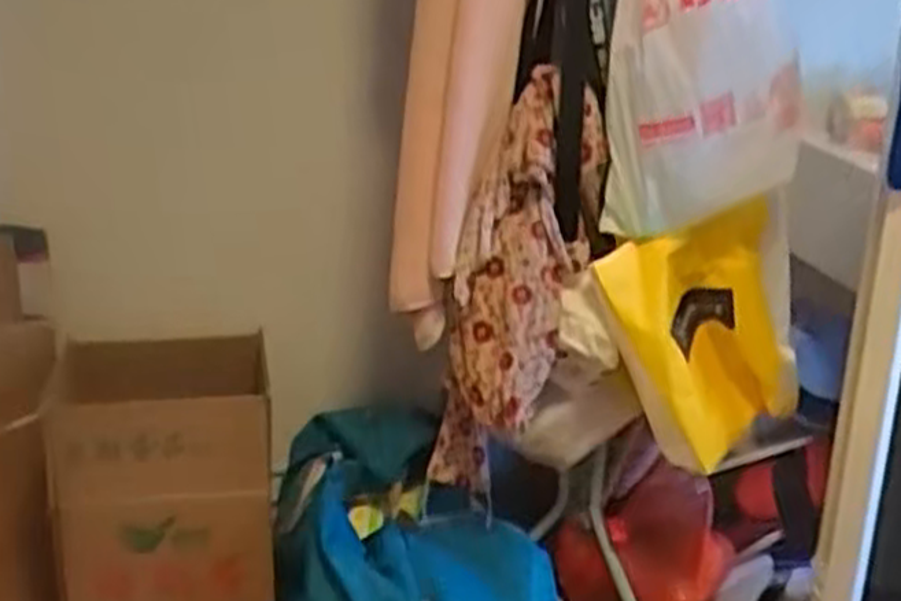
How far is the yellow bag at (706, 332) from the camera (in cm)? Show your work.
Opposite edges: (630, 241), (710, 474)
True size ≈ 32.2 cm
Size in the image = √((710 − 630)² + (474 − 241)²) = 246 px
Focal length ≈ 1080 px
Depth = focal length × true size / size in the image = 1080 × 32.2 / 246 = 141.4 cm
